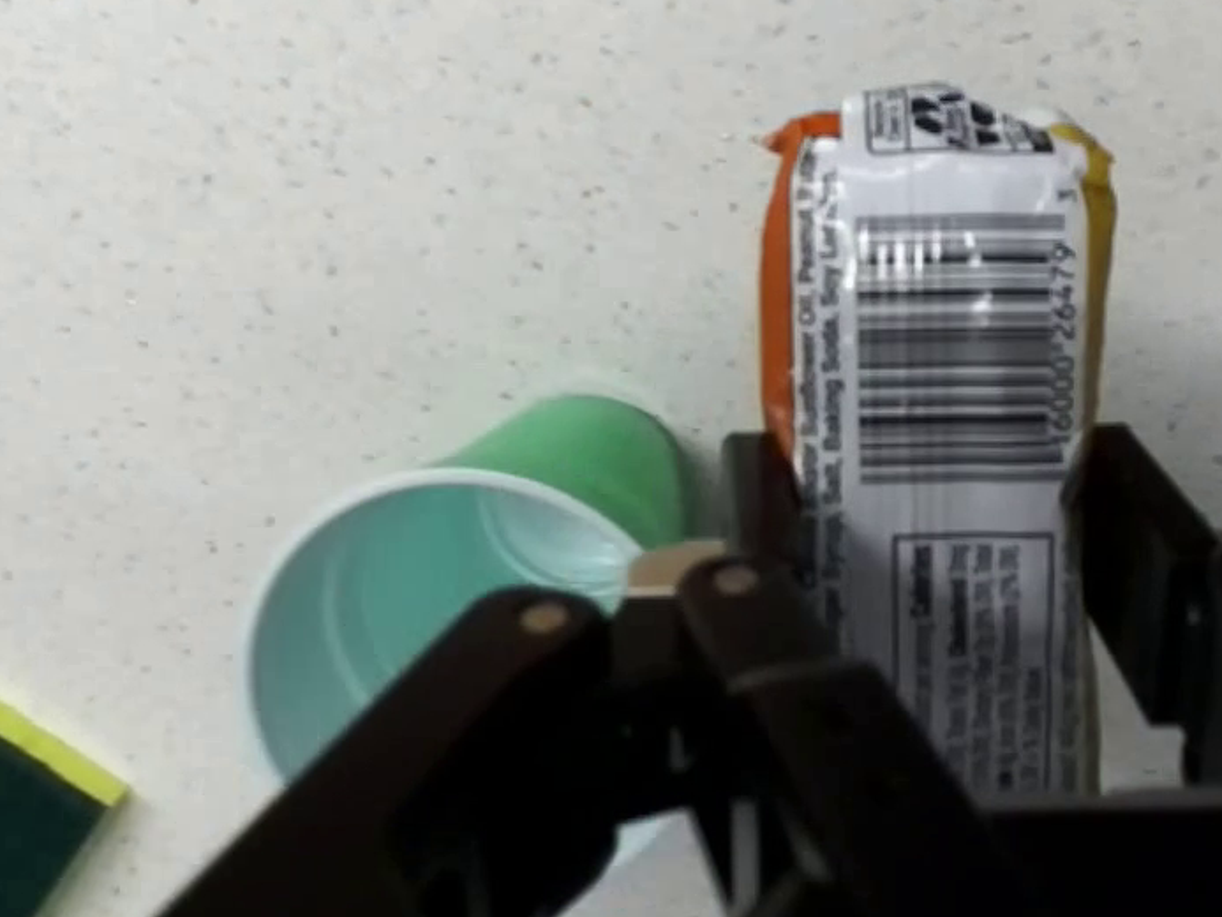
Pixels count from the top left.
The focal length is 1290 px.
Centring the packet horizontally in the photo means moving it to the left.
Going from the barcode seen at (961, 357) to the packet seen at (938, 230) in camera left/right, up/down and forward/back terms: 0.003 m to the left, 0.016 m up and 0.001 m back.
